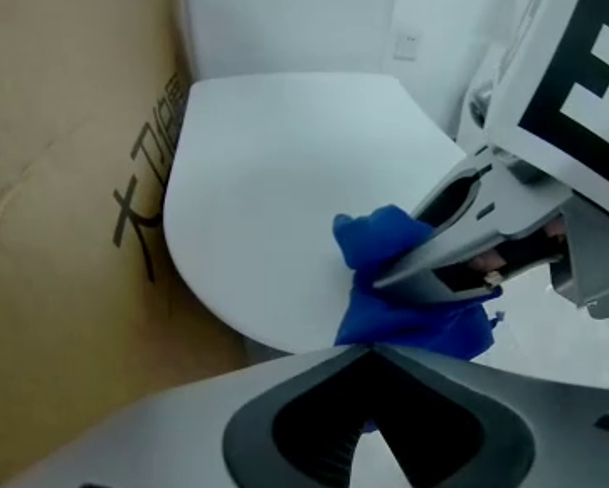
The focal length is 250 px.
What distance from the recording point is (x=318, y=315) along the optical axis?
179mm

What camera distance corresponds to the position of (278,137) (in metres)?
0.301

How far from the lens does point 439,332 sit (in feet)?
0.448

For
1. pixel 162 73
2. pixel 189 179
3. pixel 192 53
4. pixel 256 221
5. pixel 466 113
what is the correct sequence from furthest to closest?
pixel 466 113 > pixel 192 53 > pixel 162 73 > pixel 189 179 > pixel 256 221

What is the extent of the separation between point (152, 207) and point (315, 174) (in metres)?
0.174

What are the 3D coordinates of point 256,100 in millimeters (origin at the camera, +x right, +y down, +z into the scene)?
(-77, -204, 342)

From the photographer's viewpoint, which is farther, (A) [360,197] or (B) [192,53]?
(B) [192,53]

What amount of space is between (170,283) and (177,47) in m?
0.391

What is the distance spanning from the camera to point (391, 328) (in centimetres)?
13.3

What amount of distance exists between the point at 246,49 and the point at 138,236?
349 mm

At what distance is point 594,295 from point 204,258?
23.8cm

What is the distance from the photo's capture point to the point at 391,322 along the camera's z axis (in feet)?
0.440

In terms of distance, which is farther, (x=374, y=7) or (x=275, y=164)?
(x=374, y=7)

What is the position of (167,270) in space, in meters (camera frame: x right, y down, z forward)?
(-0.141, 0.028, 0.261)

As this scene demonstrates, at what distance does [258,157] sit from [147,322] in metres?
0.193

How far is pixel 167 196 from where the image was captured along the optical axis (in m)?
0.247

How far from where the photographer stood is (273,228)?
0.740ft

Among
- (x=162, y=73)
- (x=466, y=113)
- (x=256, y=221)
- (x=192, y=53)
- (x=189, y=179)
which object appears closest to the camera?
(x=256, y=221)

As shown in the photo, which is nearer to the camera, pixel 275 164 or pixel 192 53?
pixel 275 164

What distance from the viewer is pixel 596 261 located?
5.0 centimetres

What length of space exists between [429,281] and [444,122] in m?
1.013

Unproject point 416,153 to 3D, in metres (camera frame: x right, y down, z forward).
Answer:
(0.139, -0.115, 0.288)

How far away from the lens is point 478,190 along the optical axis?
0.098 metres
